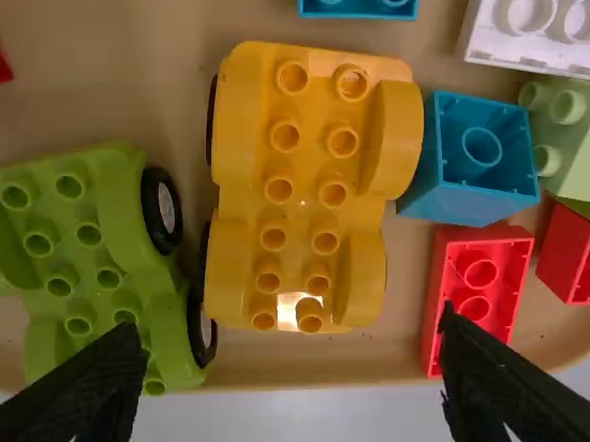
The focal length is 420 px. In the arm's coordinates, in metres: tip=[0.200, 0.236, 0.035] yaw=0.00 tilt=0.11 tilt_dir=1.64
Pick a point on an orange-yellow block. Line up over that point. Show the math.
Orange-yellow block: pixel (316, 142)
Going straight down, the gripper lands at: (291, 253)
Offset right in the picture: about 0.007 m
Offset up in the picture: about 0.036 m
Picture right, in the arm's axes = (cos(yaw), sin(yaw)) = (cos(0.00), sin(0.00)) = (1.000, 0.000)
Picture up, in the arm's axes = (-sin(yaw), cos(yaw)) = (0.000, 1.000)
Move = offset right * picture right + offset up * picture up = 0.007 * (1.000, 0.000) + 0.036 * (0.000, 1.000) = (0.007, 0.036) m
Target = tip + move = (0.200, 0.236) + (0.007, 0.036) = (0.207, 0.272) m
Length of the move = sqrt(0.007^2 + 0.036^2) = 0.037 m
Lined up already (within 0.02 m)? 0.037 >= 0.02, so no
